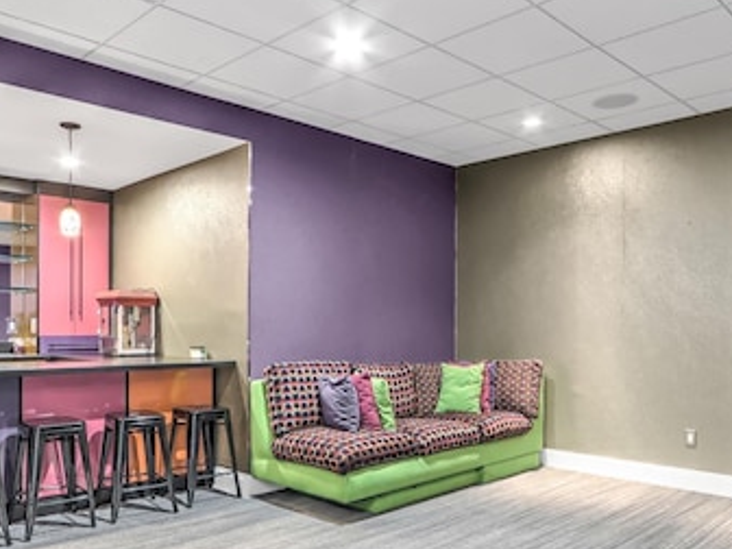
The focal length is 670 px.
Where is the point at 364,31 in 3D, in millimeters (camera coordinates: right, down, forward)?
(-2, -1363, 3930)

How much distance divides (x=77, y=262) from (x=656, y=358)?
557cm

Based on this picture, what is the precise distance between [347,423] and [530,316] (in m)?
2.27

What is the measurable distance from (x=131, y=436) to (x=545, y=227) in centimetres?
400

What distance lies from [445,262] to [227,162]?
2.51m

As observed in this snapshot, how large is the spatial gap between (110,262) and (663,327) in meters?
5.42

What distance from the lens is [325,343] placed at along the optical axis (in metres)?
5.71

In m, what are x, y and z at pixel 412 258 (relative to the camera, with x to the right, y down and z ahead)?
(0.46, -0.14, 6.56)

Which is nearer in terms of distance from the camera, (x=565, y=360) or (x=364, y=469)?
(x=364, y=469)

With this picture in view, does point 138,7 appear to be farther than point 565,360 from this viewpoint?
No

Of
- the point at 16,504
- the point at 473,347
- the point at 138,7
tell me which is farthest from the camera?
the point at 473,347

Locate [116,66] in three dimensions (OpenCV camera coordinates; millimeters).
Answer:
(-1617, -1336, 4527)

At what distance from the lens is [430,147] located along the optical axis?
6.37 meters

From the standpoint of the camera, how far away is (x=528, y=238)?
20.9 ft

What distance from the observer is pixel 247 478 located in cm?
512

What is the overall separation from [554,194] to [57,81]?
13.6ft

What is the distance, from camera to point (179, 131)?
5064mm

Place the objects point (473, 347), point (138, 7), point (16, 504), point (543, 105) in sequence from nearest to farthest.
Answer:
point (138, 7), point (16, 504), point (543, 105), point (473, 347)

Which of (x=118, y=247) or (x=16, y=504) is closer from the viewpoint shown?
(x=16, y=504)

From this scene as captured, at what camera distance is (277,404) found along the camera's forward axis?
16.4ft

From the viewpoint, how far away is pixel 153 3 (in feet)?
11.9

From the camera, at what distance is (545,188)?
6282 millimetres

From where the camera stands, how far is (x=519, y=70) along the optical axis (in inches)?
176
